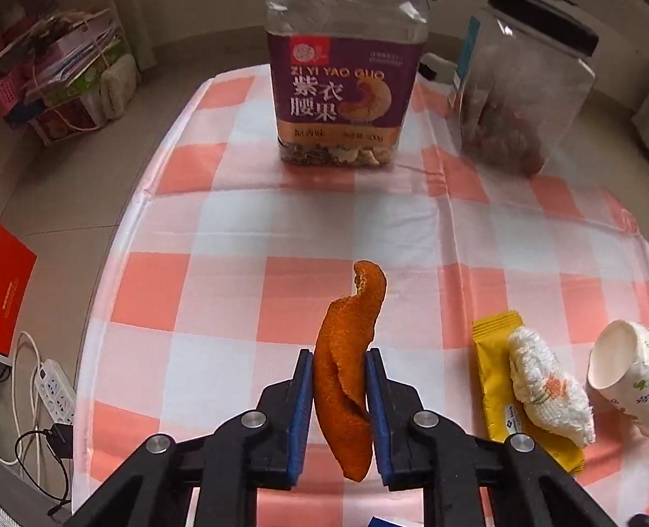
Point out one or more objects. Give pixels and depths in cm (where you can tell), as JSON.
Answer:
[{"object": "checked tablecloth", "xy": [224, 302], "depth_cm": 19.6}, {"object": "power strip", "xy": [56, 383]}]

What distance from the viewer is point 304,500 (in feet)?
0.455

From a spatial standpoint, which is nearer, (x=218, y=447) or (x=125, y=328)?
(x=218, y=447)

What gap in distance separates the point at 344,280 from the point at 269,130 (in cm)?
16.3

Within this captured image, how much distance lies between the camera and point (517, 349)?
15.2 cm

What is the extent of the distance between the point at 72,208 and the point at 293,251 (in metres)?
0.747

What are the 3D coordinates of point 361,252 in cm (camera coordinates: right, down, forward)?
(2.5, -0.7, 21.0)

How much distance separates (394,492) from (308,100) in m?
0.246

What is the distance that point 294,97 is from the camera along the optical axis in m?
0.187

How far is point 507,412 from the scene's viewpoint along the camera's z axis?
15.1 cm

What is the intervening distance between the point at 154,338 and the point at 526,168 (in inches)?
13.48

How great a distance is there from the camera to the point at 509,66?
167 mm

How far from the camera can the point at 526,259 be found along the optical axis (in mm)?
206

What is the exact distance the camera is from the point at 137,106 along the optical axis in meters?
0.791

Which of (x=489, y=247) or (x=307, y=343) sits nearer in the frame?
(x=307, y=343)

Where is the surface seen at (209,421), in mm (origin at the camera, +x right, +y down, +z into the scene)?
(-69, 91, 160)

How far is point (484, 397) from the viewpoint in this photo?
0.152m

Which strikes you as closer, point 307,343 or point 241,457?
point 241,457
